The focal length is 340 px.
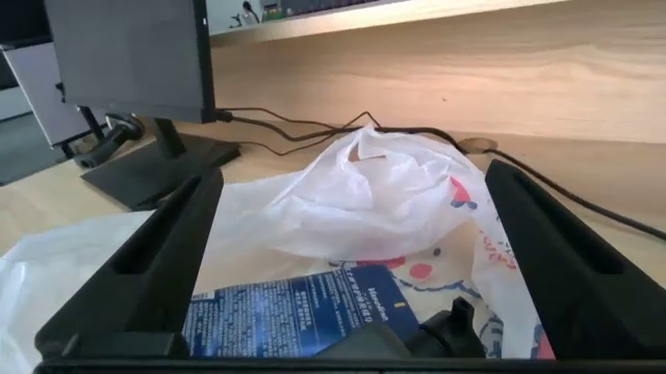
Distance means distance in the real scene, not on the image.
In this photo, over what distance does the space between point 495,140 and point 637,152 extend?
135 millimetres

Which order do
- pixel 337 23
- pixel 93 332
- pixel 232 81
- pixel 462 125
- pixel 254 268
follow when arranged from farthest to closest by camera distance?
pixel 232 81 > pixel 462 125 > pixel 337 23 > pixel 254 268 > pixel 93 332

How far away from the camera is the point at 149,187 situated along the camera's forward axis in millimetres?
473

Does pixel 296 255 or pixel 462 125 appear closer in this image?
pixel 296 255

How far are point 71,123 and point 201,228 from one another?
109.9 centimetres

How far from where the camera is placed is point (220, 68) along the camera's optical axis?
0.65 meters

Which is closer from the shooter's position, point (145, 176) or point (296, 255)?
point (296, 255)

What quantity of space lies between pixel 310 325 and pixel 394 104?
14.59 inches

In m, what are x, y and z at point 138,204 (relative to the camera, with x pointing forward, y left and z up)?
(0.440, 0.251, -0.022)

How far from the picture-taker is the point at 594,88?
14.15 inches

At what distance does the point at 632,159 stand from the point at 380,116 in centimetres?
29.9

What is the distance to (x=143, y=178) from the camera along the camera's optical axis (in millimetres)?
506

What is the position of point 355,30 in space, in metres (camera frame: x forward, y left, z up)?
(0.464, -0.031, 0.215)

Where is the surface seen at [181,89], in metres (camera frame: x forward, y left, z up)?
(0.364, 0.161, 0.105)

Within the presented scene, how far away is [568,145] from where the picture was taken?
1.253 ft

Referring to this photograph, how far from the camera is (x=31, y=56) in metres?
0.81

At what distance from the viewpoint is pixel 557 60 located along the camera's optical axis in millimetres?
364

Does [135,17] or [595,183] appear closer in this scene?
[595,183]

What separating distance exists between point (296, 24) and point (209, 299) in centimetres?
32.1

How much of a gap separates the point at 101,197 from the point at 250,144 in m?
0.23

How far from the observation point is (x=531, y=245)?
0.313 feet

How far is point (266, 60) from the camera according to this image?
0.58 m

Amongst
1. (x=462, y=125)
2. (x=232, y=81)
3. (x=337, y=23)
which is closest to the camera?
(x=337, y=23)
